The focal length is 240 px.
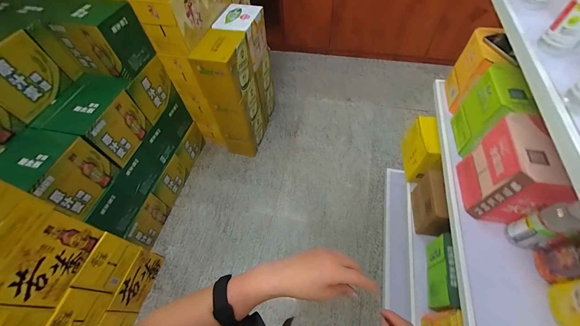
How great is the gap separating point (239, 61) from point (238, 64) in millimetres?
19

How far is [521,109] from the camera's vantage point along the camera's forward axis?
61.8 cm

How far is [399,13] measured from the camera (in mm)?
2088

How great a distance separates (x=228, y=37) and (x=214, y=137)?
750 millimetres

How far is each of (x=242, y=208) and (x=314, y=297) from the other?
132.2 cm

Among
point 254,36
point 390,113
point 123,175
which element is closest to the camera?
point 123,175

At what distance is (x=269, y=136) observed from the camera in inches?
76.47

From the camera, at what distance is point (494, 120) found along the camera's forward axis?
67.6cm

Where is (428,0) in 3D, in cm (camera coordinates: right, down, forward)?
(112.0, -131.6, 197.5)

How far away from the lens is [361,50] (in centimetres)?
239.7

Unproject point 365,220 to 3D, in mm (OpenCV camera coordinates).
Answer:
(480, 369, 1555)

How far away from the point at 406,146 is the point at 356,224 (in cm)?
60.3

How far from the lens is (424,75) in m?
2.28

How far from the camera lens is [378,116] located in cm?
204.0

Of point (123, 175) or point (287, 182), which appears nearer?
point (123, 175)

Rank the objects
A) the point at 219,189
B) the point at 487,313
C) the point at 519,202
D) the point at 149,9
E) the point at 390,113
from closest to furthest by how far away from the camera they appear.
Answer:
1. the point at 519,202
2. the point at 487,313
3. the point at 149,9
4. the point at 219,189
5. the point at 390,113

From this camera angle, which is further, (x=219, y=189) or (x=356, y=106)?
(x=356, y=106)

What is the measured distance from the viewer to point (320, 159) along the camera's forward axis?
1807 millimetres

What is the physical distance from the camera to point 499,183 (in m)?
0.60

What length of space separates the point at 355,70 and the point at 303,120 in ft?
2.70

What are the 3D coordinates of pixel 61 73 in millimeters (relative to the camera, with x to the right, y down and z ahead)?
(-1009, -394, 1076)

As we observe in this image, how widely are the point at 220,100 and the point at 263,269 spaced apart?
123.6 centimetres

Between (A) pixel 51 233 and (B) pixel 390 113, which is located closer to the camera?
(A) pixel 51 233
